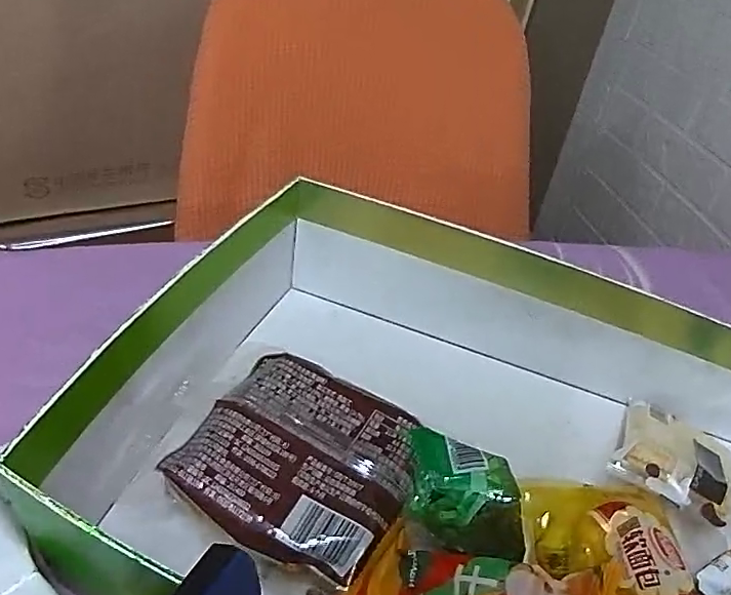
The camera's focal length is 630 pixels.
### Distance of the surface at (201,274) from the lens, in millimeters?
Looks like 254 millimeters.

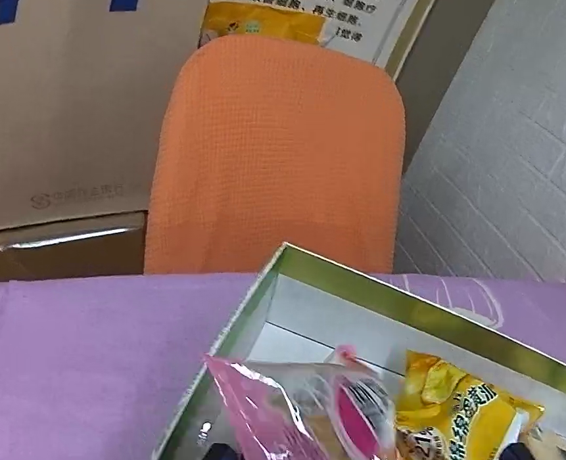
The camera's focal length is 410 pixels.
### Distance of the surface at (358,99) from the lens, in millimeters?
Looks like 556 millimeters.

